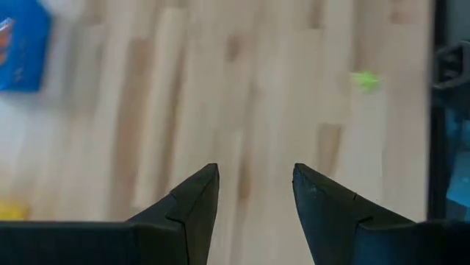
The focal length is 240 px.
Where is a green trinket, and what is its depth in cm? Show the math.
Location: (365, 81)
Endpoints: (353, 82), (379, 82)
Apparent size = 379 - 353 = 26 px
Real size ≈ 3.2 cm
Depth = focal length × real size / apparent size = 240 × 3.2 / 26 = 29.5 cm
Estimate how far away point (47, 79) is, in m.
0.341
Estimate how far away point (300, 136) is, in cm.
30.4
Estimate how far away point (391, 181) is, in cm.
28.9
